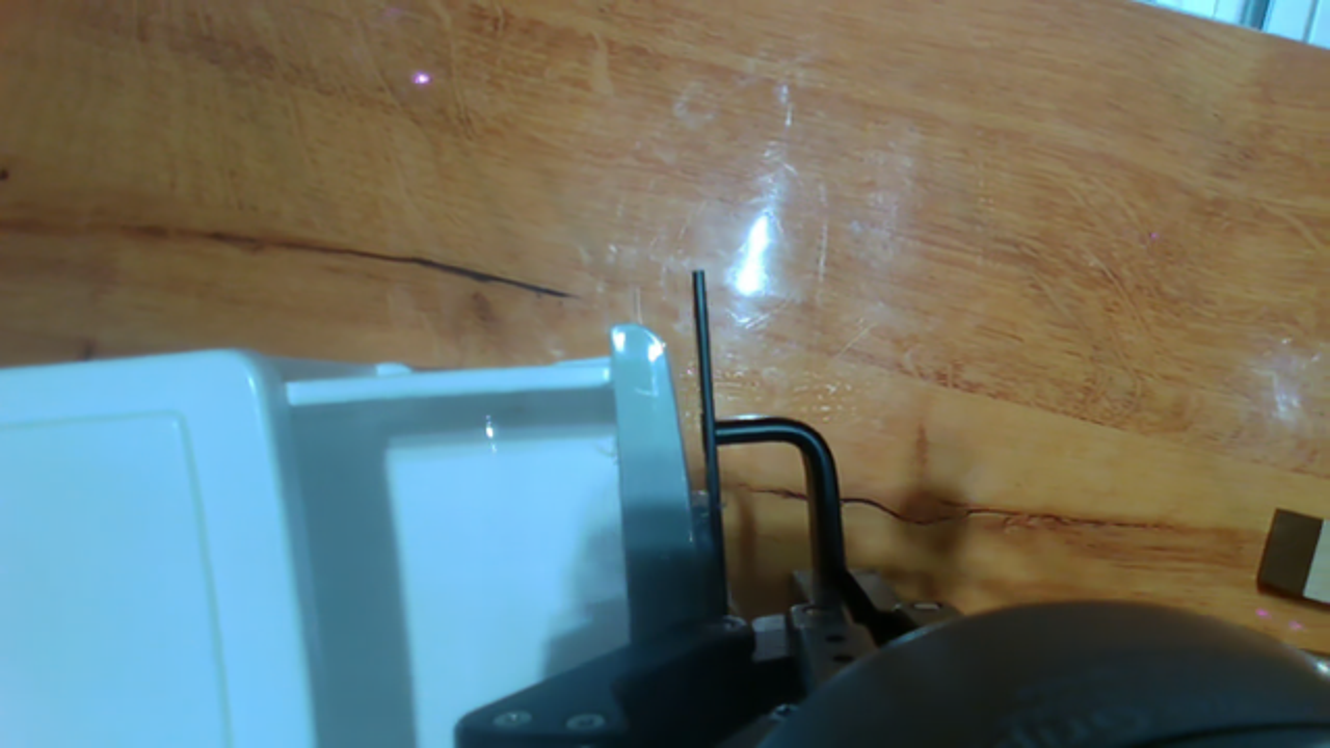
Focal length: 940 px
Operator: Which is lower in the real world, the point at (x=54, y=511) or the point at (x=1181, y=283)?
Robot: point at (x=1181, y=283)
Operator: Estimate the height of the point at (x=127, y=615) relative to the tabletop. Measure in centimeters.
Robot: 20.1
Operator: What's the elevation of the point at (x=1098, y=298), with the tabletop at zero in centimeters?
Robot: 0.0
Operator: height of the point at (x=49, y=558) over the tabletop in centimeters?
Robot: 20.0
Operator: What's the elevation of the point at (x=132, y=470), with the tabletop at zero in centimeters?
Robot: 20.1
